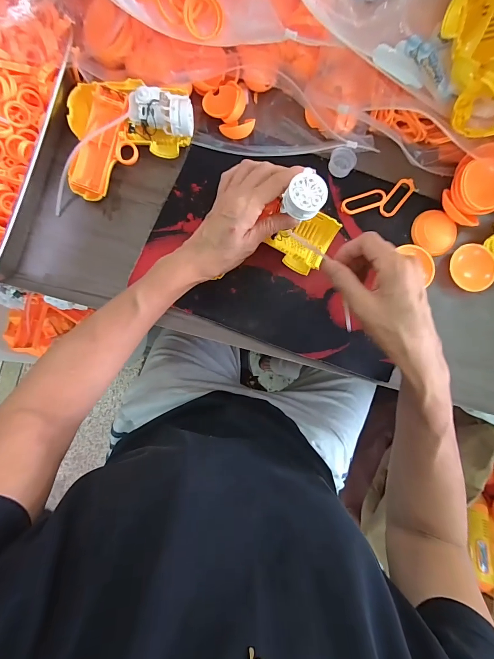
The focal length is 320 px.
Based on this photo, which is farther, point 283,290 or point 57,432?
point 283,290

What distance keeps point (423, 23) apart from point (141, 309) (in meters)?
0.39

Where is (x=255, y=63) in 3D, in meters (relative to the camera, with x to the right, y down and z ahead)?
(0.009, -0.300, 0.356)

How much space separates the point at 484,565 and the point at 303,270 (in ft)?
2.03

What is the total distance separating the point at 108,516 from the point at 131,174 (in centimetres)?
35.9

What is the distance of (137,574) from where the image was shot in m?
0.17

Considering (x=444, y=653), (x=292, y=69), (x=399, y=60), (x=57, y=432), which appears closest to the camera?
(x=444, y=653)

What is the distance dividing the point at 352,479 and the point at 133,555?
24.38 inches

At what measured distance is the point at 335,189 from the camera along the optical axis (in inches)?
14.98

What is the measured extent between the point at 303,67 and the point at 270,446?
1.377ft

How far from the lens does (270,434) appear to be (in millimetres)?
380

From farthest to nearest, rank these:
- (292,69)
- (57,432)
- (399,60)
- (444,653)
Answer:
(292,69) > (399,60) > (57,432) > (444,653)

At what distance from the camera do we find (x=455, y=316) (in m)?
0.38

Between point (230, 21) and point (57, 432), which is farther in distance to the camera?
point (230, 21)

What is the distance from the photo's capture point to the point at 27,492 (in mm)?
222

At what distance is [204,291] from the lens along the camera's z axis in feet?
1.21

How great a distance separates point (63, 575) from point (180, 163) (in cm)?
39.1

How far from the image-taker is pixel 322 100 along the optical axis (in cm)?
35.5

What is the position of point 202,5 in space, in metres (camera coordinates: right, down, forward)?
(-0.044, -0.317, 0.310)

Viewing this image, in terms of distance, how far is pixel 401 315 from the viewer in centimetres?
25.8

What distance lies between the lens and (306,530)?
0.23 metres

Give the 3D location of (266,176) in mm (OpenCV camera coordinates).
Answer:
(18, -149, 306)
